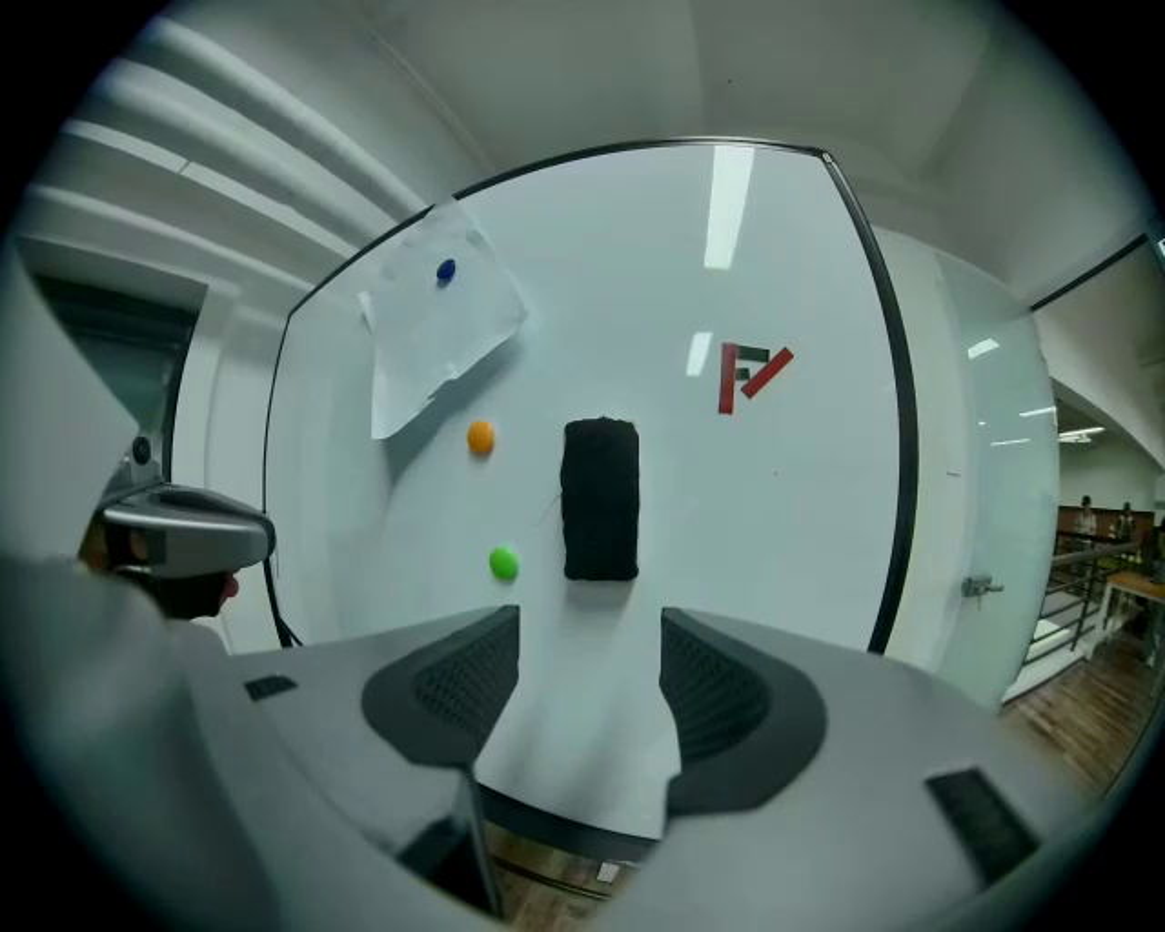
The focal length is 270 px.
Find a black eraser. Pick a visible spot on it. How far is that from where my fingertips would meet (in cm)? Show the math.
Where the fingertips would meet: pixel (568, 598), depth ≈ 10.7 cm
Black eraser: pixel (601, 452), depth ≈ 18.6 cm
Forward = object depth − fingertip depth = 18.6 − 10.7 = 7.9 cm
Right of the fingertips ≈ 1.8 cm
Down from the fingertips ≈ -6.4 cm
Distance = √(forward² + right² + down²) = √(7.9² + 1.8² + (-6.4)²) = 10.3 cm
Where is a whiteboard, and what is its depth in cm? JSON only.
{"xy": [770, 510], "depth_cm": 18.0}
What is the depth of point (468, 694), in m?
0.061
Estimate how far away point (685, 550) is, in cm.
19.7
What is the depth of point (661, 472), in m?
0.205
